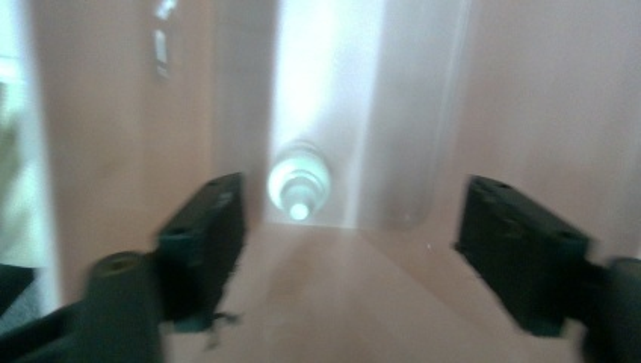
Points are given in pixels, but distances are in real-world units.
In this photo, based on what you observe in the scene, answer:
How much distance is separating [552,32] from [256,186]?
0.193m

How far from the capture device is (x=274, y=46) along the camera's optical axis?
0.181 m

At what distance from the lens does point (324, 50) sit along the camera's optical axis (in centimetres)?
18.3

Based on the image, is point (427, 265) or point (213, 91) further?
point (427, 265)

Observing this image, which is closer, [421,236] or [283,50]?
[283,50]

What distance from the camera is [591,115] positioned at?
0.649 feet

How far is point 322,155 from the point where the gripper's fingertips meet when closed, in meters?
0.092

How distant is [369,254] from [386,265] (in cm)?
1.5

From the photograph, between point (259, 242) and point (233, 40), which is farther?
point (259, 242)

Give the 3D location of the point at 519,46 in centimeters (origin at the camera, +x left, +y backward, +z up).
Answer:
(-11.3, -18.5, 7.7)

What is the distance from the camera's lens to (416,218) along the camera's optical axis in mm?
216

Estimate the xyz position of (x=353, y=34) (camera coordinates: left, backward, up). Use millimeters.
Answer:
(-18, -181, 81)

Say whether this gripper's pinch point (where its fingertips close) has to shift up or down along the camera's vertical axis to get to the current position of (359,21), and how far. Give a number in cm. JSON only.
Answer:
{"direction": "up", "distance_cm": 9.4}

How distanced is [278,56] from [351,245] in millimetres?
127

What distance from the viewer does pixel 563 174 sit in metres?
0.209

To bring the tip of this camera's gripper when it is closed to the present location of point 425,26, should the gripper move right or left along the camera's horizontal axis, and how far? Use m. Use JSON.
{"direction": "right", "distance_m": 0.050}

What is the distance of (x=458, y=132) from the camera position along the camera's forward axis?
0.654ft

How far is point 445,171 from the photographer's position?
8.12 inches

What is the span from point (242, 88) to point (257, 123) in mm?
21

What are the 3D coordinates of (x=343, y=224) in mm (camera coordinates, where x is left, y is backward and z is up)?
(-16, -215, -28)

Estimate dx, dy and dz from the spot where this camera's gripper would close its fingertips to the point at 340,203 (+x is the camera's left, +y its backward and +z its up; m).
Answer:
(-0.005, -0.099, -0.008)

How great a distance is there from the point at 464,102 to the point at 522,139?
45 millimetres

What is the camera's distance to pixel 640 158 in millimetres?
207

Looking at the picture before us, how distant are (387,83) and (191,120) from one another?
0.115 meters

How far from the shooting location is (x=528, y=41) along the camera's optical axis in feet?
0.605
